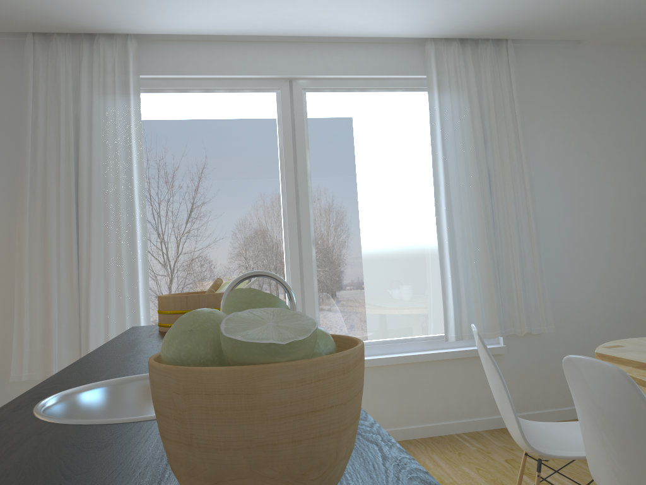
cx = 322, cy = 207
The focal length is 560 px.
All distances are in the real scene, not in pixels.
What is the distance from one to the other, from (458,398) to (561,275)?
115cm

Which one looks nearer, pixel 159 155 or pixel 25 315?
pixel 25 315

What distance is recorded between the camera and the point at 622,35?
4094 millimetres

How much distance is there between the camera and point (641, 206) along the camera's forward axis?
4.17m

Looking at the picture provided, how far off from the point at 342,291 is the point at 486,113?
63.4 inches

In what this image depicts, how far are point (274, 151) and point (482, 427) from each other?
2.33 meters

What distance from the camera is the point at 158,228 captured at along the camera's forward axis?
363 centimetres

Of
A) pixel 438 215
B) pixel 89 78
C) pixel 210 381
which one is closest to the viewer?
pixel 210 381

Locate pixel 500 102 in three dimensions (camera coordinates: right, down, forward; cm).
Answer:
(127, -75, 400)

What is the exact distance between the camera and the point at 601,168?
415cm

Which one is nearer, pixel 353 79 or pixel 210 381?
pixel 210 381

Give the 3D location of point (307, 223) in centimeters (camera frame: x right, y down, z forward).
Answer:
(-10, 11, 377)

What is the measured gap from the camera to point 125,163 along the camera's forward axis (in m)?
3.53

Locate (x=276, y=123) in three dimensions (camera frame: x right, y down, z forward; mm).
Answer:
(-319, -576, 3844)

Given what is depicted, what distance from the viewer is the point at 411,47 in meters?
3.99

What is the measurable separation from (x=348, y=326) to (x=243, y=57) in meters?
1.94

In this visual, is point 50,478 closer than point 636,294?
Yes

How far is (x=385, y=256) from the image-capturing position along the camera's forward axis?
3875mm

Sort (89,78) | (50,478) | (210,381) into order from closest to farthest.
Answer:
(210,381)
(50,478)
(89,78)

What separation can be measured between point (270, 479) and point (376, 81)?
3725mm

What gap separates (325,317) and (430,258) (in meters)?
0.85

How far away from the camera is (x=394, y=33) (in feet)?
12.5

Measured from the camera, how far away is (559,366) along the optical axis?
12.8ft
